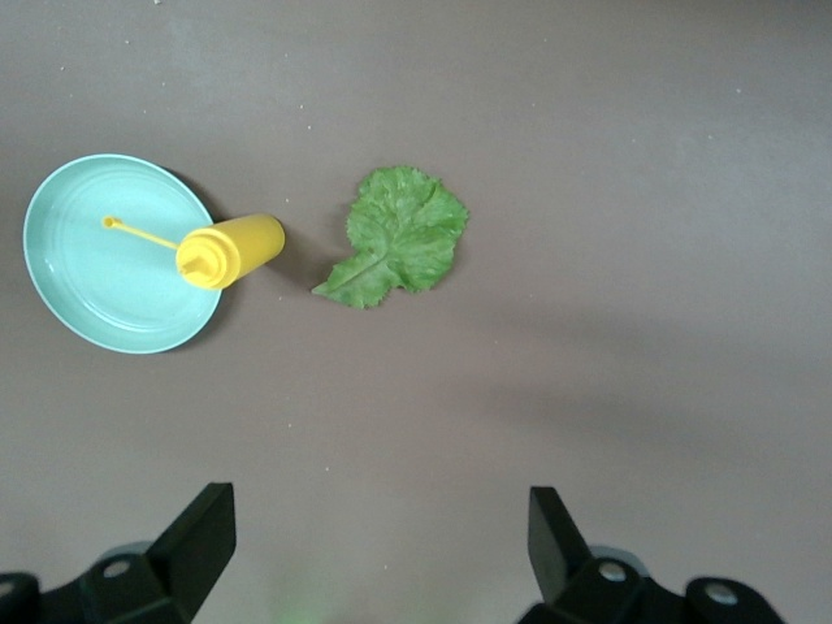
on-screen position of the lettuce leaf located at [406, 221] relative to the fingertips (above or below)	above
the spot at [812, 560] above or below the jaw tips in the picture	below
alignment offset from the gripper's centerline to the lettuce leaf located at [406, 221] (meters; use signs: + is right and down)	[0.001, -0.111]
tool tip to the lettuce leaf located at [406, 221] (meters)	0.365
